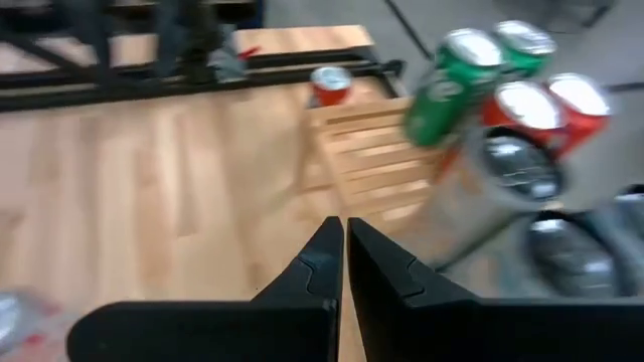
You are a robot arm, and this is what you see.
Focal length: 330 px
Estimate depth: the surface at 637,69. (Unit: meters) 2.6
Do you think the surface at 538,275 or the surface at 445,297 is closer to the camera? surface at 445,297
What's the depth to the surface at 597,198? (Unit: meters) 1.8
Which is at a greater distance from the camera, the surface at 416,170 or the surface at 615,182? surface at 615,182
What is the depth value of the surface at 553,67? (Unit: meters) 2.5
